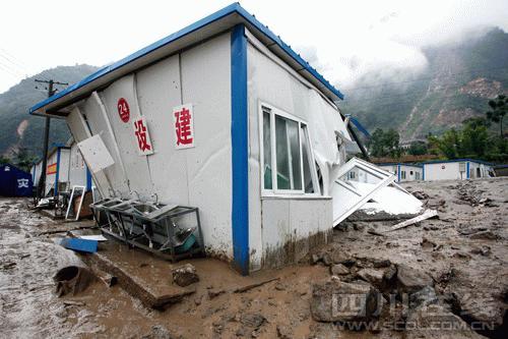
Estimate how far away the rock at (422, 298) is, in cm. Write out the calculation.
Edge pixels: (411, 303), (436, 293)
Real size: about 24.3 cm
Size in pixels = sqrt((436 - 411)^2 + (303 - 293)^2) = 27 px
Focal length: about 280 px
Distance = focal length * real size / size in pixels = 280 * 24.3 / 27 = 252.0 cm
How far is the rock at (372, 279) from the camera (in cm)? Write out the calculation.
Edge pixels: (356, 273), (383, 278)
Real size: about 27.8 cm
Size in pixels = sqrt((383 - 356)^2 + (278 - 273)^2) = 27 px
Distance = focal length * real size / size in pixels = 280 * 27.8 / 27 = 288.3 cm
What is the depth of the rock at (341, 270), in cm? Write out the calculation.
Edge pixels: (330, 269), (349, 269)
Real size: about 21.5 cm
Size in pixels = 349 - 330 = 19 px
Distance = focal length * real size / size in pixels = 280 * 21.5 / 19 = 316.8 cm
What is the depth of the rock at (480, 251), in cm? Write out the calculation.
Edge pixels: (470, 250), (491, 252)
Real size: about 26.9 cm
Size in pixels = sqrt((491 - 470)^2 + (252 - 250)^2) = 21 px
Distance = focal length * real size / size in pixels = 280 * 26.9 / 21 = 358.7 cm
